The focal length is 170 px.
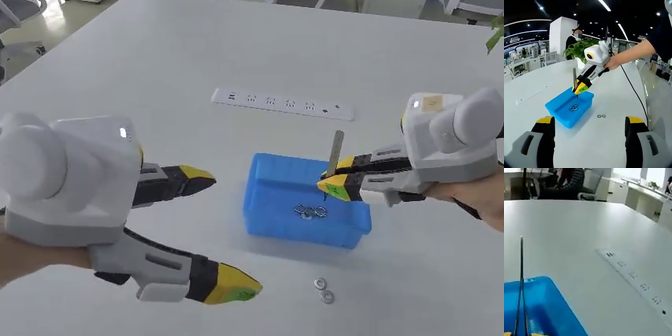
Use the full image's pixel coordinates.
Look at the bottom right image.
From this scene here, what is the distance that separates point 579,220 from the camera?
606 millimetres

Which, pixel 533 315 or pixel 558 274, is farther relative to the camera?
pixel 558 274

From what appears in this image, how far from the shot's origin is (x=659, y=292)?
0.36 meters

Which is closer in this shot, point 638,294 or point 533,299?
point 533,299

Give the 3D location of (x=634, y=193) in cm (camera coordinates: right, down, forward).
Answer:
(94.9, -105.4, 295.0)

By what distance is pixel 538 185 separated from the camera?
210.1 cm

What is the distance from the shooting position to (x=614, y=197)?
3.27m

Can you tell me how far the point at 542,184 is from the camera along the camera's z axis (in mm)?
2120

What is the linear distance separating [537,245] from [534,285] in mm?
187

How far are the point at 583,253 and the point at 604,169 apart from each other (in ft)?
13.81

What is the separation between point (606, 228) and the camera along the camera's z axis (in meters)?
0.60

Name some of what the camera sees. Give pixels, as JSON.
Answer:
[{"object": "tweezers", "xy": [522, 294]}]

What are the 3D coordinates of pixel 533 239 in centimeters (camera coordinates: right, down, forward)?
(-13.6, -3.0, 40.3)

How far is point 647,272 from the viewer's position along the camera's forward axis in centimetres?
41.4

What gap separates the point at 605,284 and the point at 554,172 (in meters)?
2.18

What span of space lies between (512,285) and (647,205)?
3.32m

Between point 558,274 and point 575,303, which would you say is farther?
point 558,274

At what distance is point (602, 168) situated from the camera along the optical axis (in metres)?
3.97
